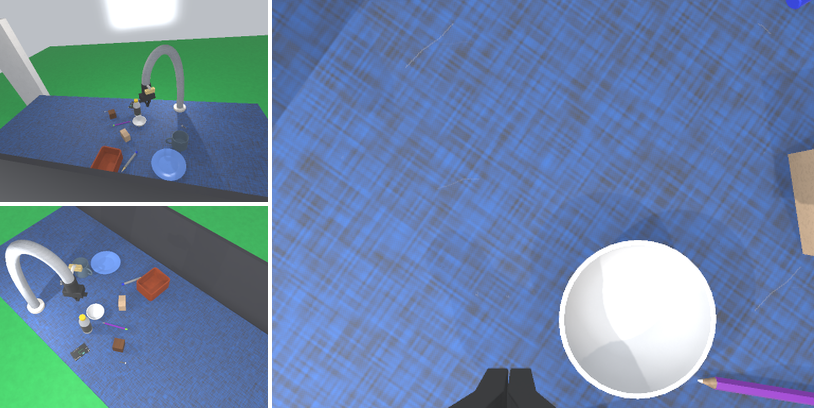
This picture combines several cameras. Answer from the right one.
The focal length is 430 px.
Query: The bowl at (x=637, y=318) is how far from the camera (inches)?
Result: 11.2
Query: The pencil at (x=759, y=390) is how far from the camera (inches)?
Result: 11.1
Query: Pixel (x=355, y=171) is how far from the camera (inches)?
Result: 11.2
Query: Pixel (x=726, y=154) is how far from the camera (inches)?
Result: 11.4
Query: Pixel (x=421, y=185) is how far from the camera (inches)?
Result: 11.3
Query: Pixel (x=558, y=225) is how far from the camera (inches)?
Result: 11.3
